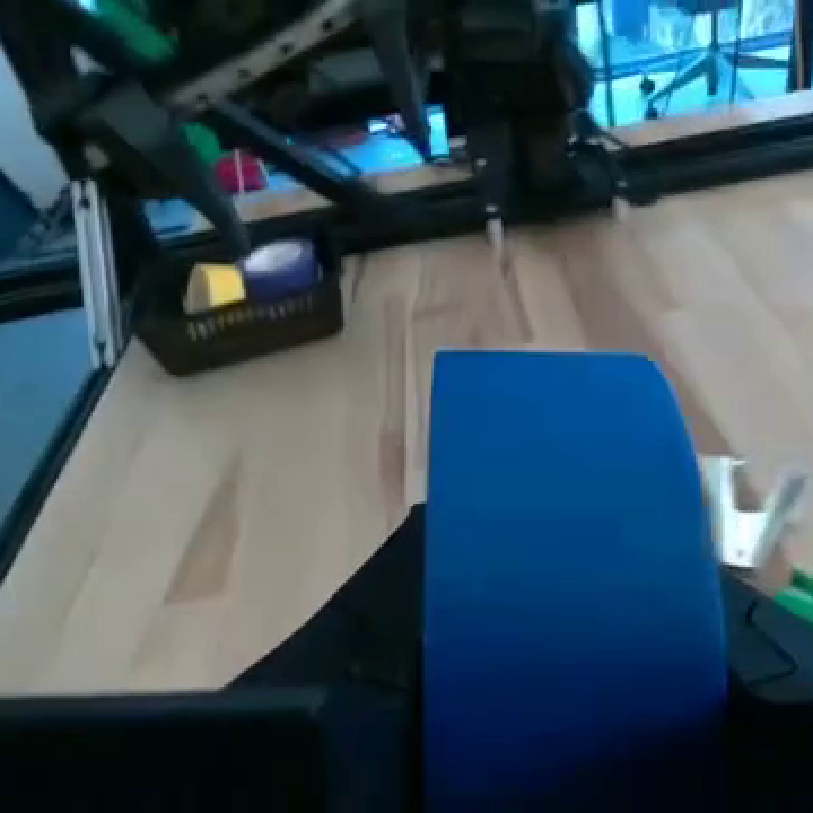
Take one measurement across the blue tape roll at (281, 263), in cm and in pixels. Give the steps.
Real size ≈ 5.4 cm
Edges: (245, 277), (317, 259)
Size in the image = sqrt((317 - 245)^2 + (277 - 259)^2) = 74 px
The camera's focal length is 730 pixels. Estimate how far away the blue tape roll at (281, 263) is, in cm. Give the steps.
Depth = focal length * real size / size in the image = 730 * 5.4 / 74 = 53.3 cm
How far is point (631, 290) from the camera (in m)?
0.521
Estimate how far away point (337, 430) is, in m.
0.455
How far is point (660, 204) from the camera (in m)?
0.613
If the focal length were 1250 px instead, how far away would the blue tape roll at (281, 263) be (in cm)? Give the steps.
Depth = focal length * real size / size in the image = 1250 * 5.4 / 74 = 91.2 cm
